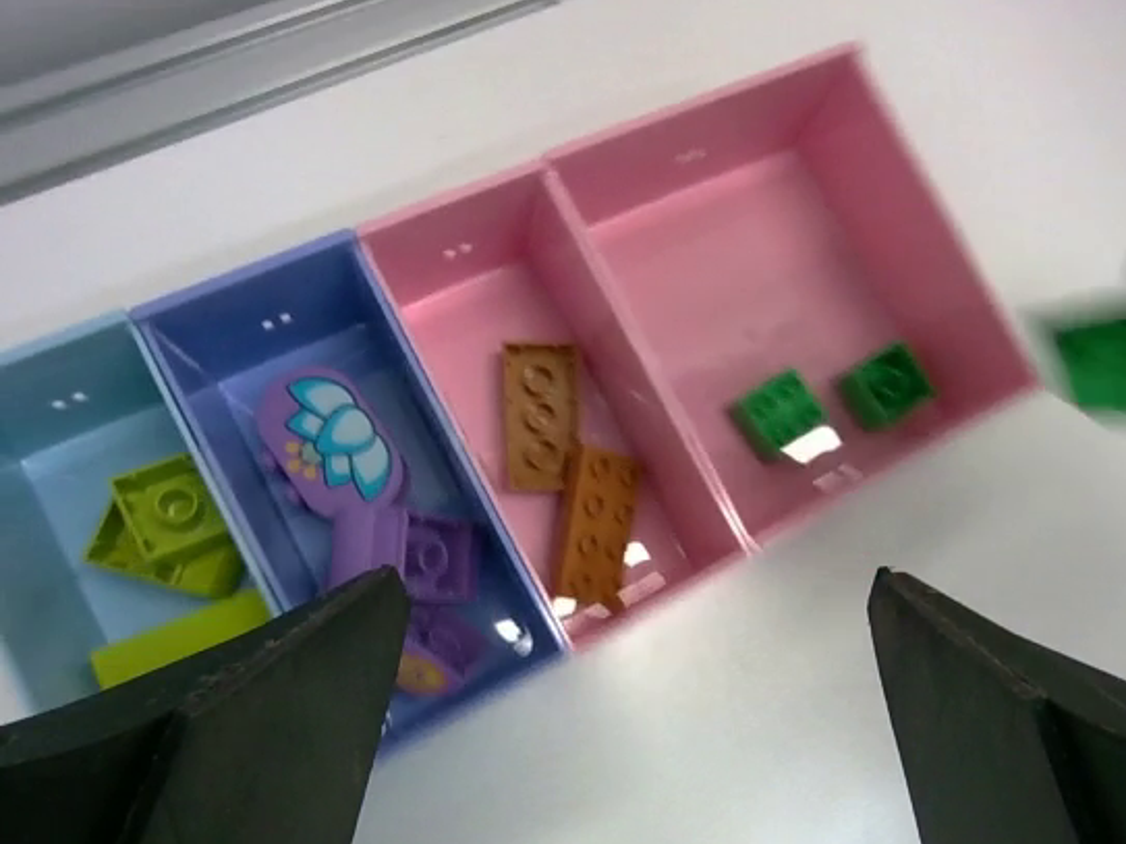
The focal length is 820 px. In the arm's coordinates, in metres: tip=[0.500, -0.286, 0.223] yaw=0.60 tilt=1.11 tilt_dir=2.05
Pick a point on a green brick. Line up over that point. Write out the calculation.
Green brick: pixel (169, 507)
Going straight down, the gripper lands at: (563, 627)
Gap right in the image: about -0.135 m
Gap up in the image: about 0.043 m
Image right, in the arm's axes = (cos(yaw), sin(yaw)) = (cos(0.60), sin(0.60)) = (0.825, 0.565)
Image up, in the arm's axes = (-sin(yaw), cos(yaw)) = (-0.565, 0.825)
Move = gap right * image right + gap up * image up = -0.135 * (0.825, 0.565) + 0.043 * (-0.565, 0.825) = (-0.136, -0.041) m
Target = tip + move = (0.500, -0.286) + (-0.136, -0.041) = (0.364, -0.327) m
Length of the move = sqrt((-0.136)^2 + (-0.041)^2) = 0.142 m
Already lined up (within 0.02 m)? 0.142 >= 0.02, so no
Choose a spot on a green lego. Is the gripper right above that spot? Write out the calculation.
Green lego: pixel (886, 386)
Going straight down, the gripper lands at: (563, 627)
Gap right in the image: about 0.154 m
Gap up in the image: about 0.114 m
Image right, in the arm's axes = (cos(yaw), sin(yaw)) = (cos(0.60), sin(0.60)) = (0.825, 0.565)
Image up, in the arm's axes = (-sin(yaw), cos(yaw)) = (-0.565, 0.825)
Move = gap right * image right + gap up * image up = 0.154 * (0.825, 0.565) + 0.114 * (-0.565, 0.825) = (0.063, 0.181) m
Target = tip + move = (0.500, -0.286) + (0.063, 0.181) = (0.563, -0.105) m
Length of the move = sqrt(0.063^2 + 0.181^2) = 0.192 m
Lined up (within 0.02 m)? 0.192 >= 0.02, so no
